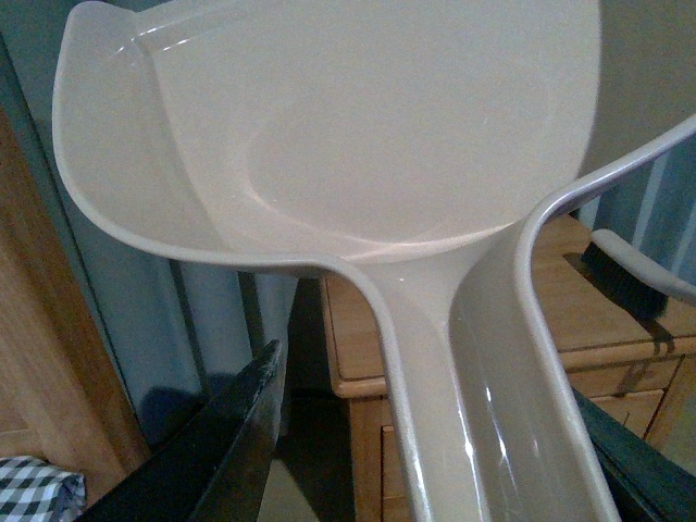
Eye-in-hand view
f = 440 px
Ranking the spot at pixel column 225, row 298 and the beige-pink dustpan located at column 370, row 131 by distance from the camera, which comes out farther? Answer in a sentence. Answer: The spot at pixel column 225, row 298 lies farther out.
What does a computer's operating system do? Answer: It manages the hardware and lets other programs run on the computer.
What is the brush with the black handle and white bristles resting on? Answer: Its bristles are dark and its handle pale; it's on a wooden top.
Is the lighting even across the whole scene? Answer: No, there are dark shadows lower down.
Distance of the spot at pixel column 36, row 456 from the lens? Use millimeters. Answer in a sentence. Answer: The camera is 424 millimeters from the spot at pixel column 36, row 456.
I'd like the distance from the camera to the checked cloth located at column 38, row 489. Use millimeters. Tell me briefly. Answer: Roughly 386 millimeters.
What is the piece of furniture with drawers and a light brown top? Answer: It is a wooden cabinet, like a nightstand.
